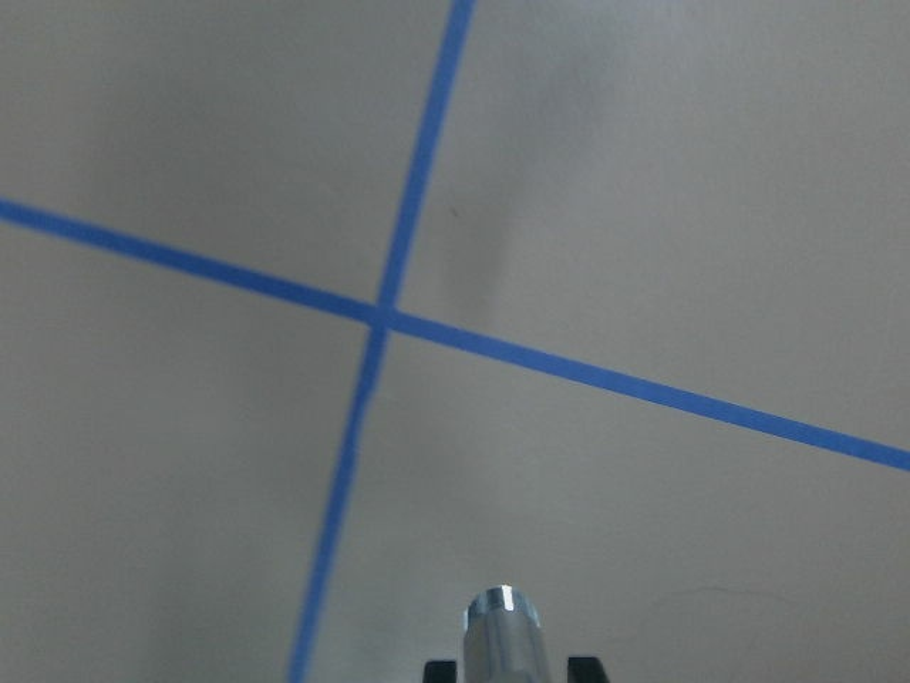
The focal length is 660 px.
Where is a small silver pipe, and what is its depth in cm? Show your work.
Position in the image: (504, 639)
Edge pixels: (465, 633), (541, 633)
Apparent size = 541 − 465 = 76 px
True size ≈ 2.0 cm
Depth = focal length × true size ÷ apparent size = 660 × 2.0 ÷ 76 = 17.4 cm
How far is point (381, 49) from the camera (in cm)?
29.7
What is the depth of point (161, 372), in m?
0.322
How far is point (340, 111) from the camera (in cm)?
30.2
